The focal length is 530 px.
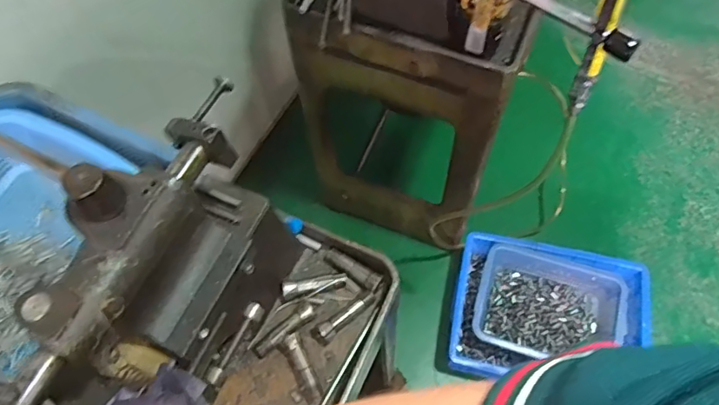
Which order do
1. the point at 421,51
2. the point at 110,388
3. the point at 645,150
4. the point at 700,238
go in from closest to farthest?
the point at 110,388
the point at 421,51
the point at 700,238
the point at 645,150

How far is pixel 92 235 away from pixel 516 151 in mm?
1284

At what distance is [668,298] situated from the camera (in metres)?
1.26

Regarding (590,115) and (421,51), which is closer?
(421,51)

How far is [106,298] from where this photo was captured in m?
0.38

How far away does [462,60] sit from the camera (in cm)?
75.4

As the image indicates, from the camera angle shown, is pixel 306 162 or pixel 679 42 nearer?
pixel 306 162

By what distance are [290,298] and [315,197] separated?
792 mm

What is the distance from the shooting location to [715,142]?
148.5cm

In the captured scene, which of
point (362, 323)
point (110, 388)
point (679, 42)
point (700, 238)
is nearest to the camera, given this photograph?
point (110, 388)

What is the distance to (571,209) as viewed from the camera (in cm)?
137.9

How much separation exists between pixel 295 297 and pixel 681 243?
3.707 feet

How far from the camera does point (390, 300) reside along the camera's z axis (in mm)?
588

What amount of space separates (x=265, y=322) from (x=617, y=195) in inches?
44.97

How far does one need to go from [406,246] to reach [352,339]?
2.577 feet

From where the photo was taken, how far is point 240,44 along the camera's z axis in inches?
46.96

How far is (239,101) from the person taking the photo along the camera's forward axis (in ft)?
4.23

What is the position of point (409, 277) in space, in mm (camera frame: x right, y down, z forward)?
(124, 186, 1311)

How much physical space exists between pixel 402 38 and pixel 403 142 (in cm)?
59.9

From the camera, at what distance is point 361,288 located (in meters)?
0.63

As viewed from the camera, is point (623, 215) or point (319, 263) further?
point (623, 215)

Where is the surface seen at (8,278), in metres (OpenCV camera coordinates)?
(-0.394, 0.085, 0.594)

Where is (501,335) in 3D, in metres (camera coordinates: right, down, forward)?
(0.324, 0.302, 1.206)
